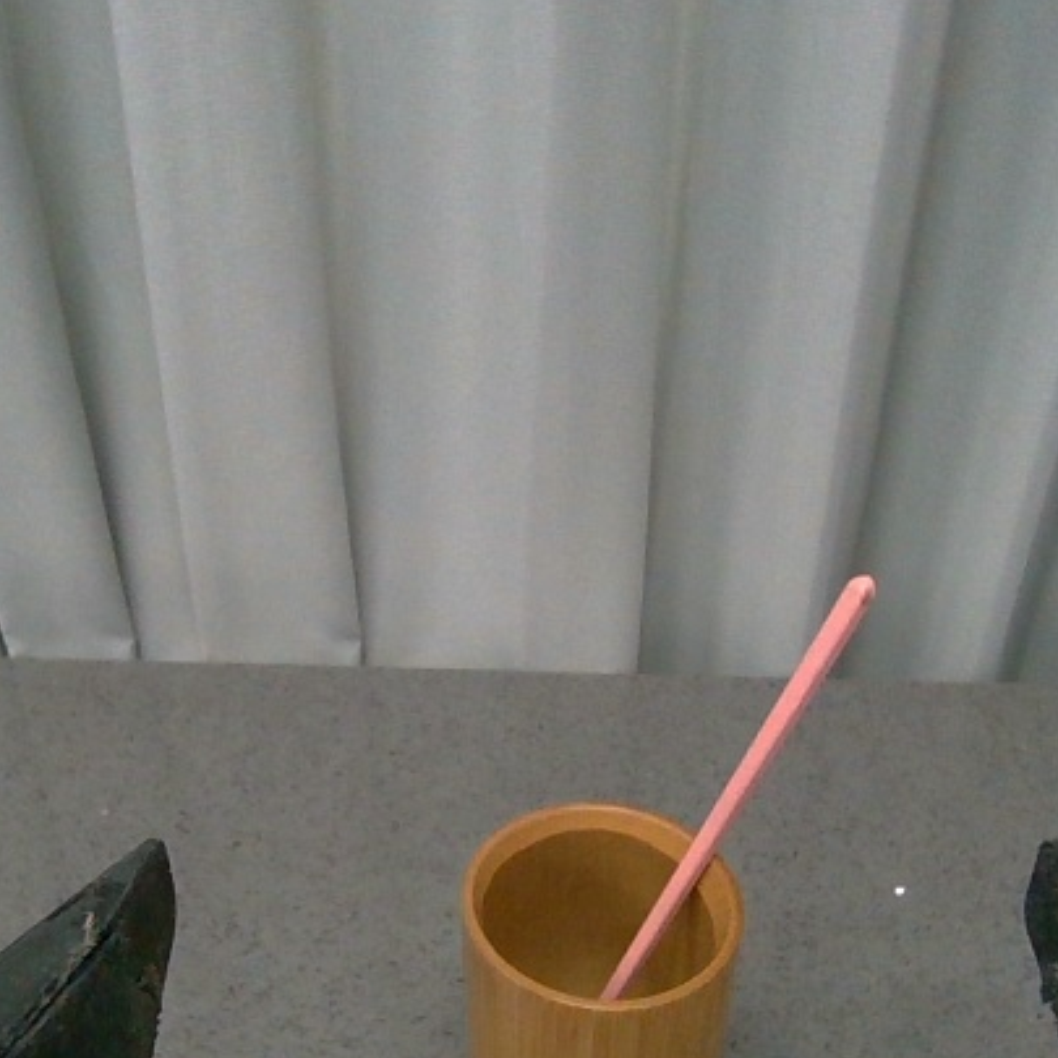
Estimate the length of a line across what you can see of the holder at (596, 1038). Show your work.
Real size ~ 7.4 cm
Edges: (471, 1026), (724, 1026)
Size in the image = 724 - 471 = 253 px
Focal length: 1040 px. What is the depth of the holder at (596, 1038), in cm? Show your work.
Depth = focal length * real size / size in the image = 1040 * 7.4 / 253 = 30.4 cm
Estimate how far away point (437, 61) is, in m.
0.484
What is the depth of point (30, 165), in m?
0.508
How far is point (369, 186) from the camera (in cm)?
52.3
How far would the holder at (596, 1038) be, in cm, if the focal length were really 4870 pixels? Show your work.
Depth = focal length * real size / size in the image = 4870 * 7.4 / 253 = 142.4 cm
